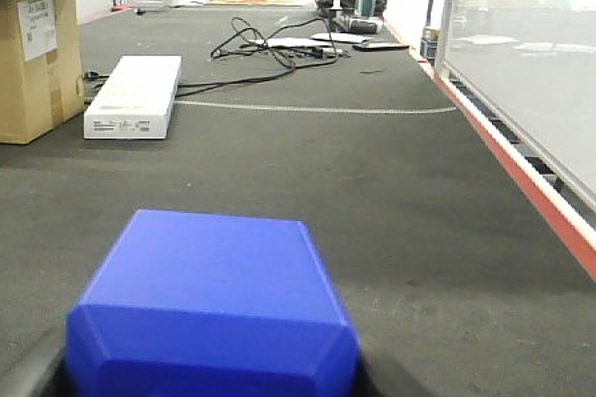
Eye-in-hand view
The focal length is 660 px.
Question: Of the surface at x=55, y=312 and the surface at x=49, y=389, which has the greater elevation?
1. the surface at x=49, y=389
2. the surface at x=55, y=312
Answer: 1.

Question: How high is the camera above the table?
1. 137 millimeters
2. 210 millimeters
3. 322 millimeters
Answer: 3.

